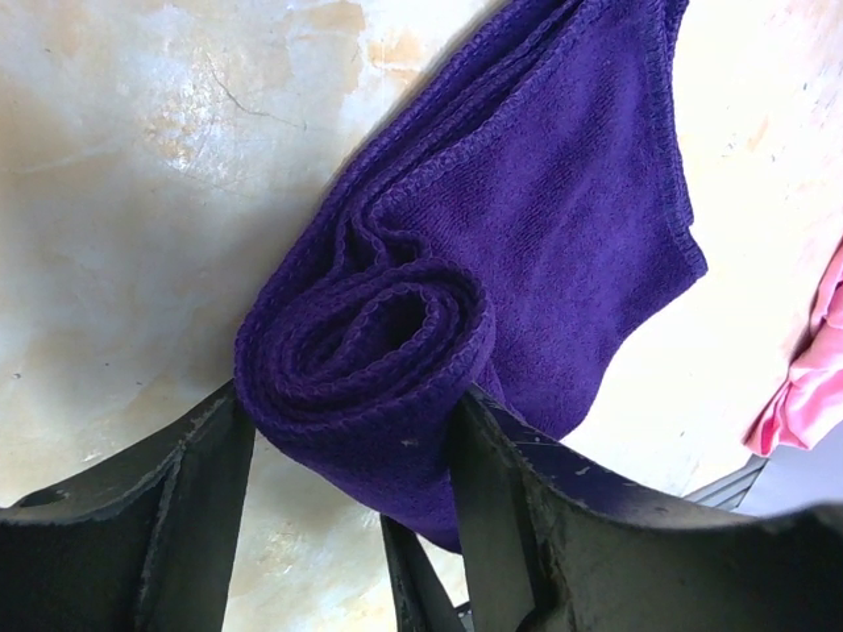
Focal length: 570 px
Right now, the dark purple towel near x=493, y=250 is 6 centimetres from the gripper tips.
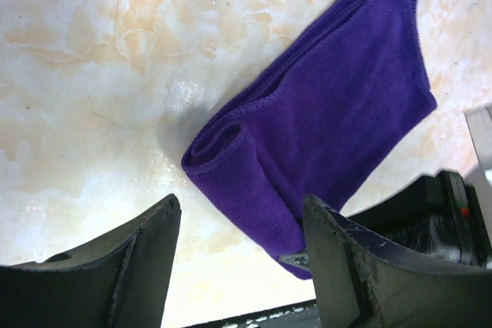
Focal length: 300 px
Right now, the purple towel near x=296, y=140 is 10 centimetres from the gripper tips.
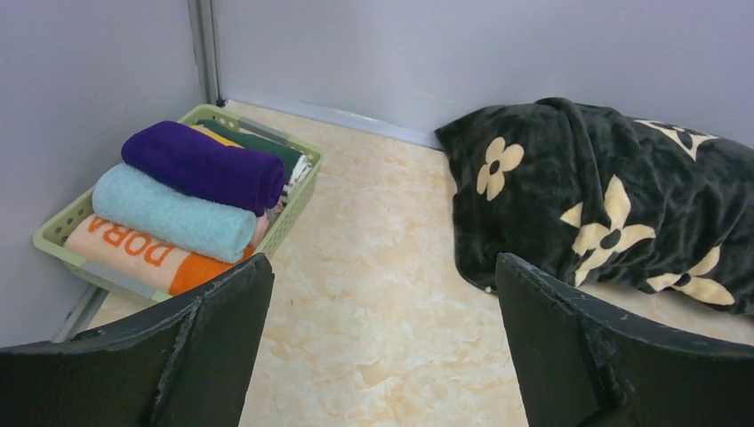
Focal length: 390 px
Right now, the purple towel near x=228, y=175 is 31 centimetres from the gripper tips.
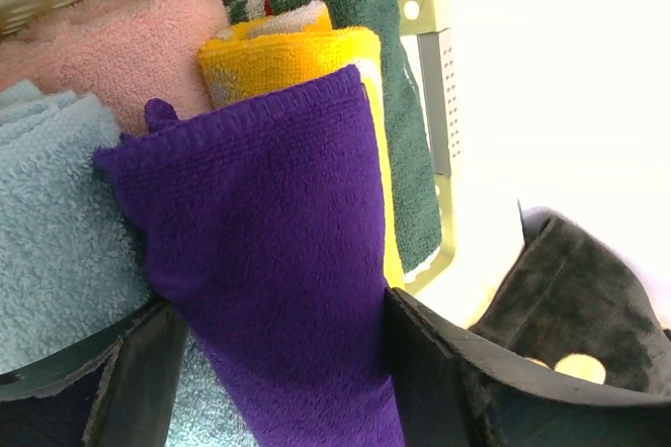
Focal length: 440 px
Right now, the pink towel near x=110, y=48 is 10 centimetres from the gripper tips.
